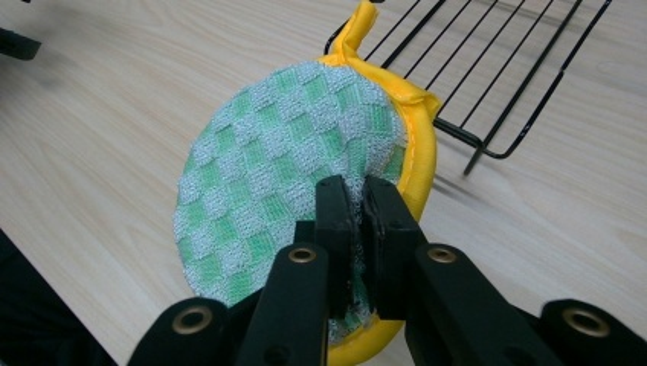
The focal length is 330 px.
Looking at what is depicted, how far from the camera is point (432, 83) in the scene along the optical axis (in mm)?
280

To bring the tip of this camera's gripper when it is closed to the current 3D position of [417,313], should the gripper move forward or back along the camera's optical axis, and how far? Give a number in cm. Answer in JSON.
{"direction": "back", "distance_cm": 4.1}

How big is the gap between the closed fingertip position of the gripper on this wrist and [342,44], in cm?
6.7

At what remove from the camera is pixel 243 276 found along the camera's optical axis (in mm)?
106

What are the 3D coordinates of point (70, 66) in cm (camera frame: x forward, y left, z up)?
(35.6, 27.2, 12.6)

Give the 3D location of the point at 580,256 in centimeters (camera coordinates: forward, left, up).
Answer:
(20.7, -16.2, -4.7)

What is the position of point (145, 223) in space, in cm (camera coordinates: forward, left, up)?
(25.9, 13.9, -3.2)

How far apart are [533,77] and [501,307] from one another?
28.0cm

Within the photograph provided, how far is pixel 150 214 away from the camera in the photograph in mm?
262

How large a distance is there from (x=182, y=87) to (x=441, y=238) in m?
0.269

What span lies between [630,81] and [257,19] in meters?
0.335

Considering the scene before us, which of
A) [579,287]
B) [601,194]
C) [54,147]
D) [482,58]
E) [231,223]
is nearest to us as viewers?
[231,223]

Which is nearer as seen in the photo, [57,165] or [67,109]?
[57,165]

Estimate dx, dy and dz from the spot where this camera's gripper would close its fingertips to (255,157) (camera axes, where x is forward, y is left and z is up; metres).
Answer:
(0.005, 0.033, 0.015)

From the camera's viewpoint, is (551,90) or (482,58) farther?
(482,58)

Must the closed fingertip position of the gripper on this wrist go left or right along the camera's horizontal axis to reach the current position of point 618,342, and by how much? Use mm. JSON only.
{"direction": "right", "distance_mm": 37}

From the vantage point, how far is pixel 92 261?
25.1 centimetres

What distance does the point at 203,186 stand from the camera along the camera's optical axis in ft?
0.425

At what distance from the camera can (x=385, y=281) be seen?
0.249 ft

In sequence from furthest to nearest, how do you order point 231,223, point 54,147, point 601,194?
point 54,147, point 601,194, point 231,223

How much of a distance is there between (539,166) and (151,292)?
291 mm

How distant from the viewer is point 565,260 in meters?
0.208

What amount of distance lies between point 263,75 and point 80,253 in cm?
21.2

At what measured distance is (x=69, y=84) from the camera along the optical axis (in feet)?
1.125

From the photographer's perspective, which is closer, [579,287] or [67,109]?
[579,287]

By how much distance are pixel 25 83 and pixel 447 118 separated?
0.432 meters

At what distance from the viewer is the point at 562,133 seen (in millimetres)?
245
